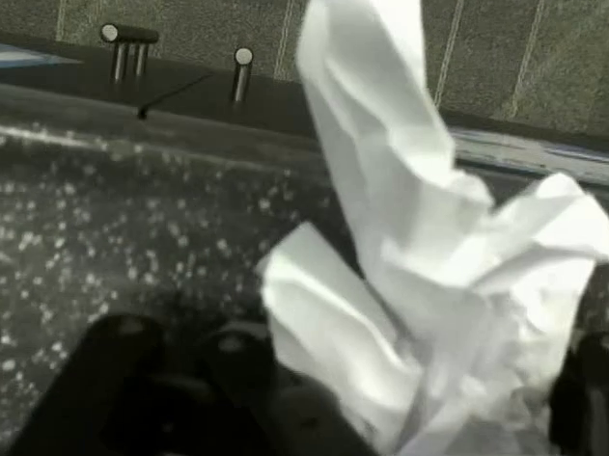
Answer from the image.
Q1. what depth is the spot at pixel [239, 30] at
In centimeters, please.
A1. 97.3 centimeters

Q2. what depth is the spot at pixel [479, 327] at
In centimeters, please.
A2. 12.8 centimeters

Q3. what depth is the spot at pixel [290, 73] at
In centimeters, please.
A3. 98.9 centimeters

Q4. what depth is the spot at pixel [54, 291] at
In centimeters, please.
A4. 15.7 centimeters

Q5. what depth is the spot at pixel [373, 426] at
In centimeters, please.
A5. 13.2 centimeters

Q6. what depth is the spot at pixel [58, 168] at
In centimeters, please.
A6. 15.0 centimeters

